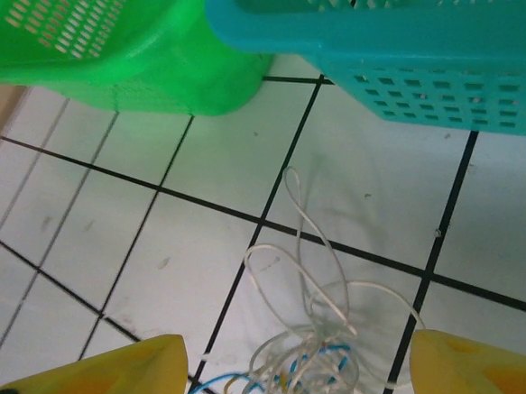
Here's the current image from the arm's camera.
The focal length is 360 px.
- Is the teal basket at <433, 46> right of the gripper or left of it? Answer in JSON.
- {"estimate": "right"}
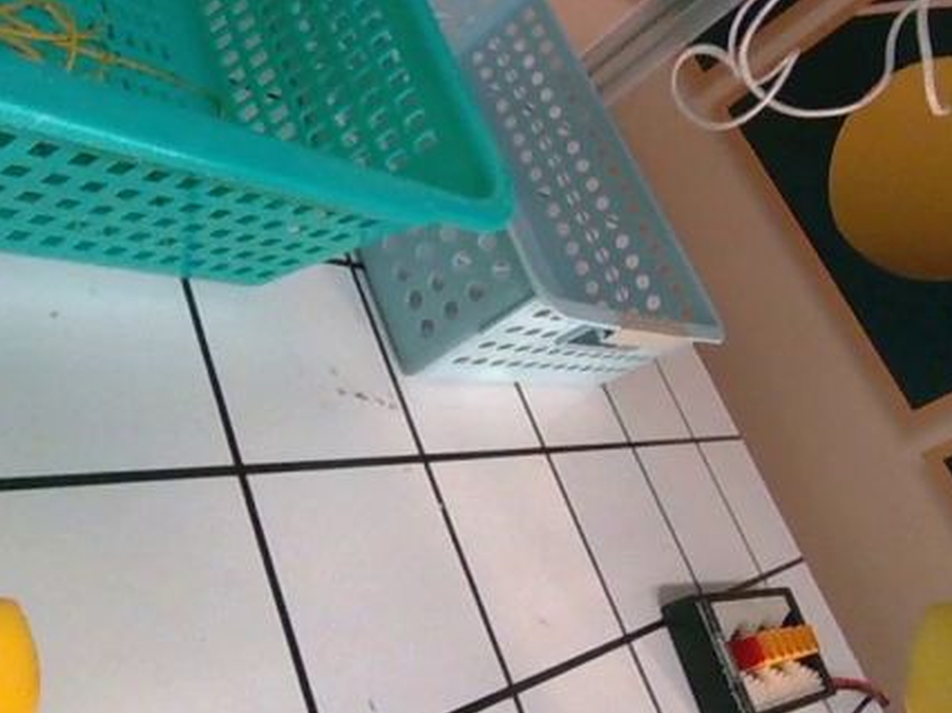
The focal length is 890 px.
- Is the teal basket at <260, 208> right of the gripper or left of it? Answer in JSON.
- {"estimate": "left"}
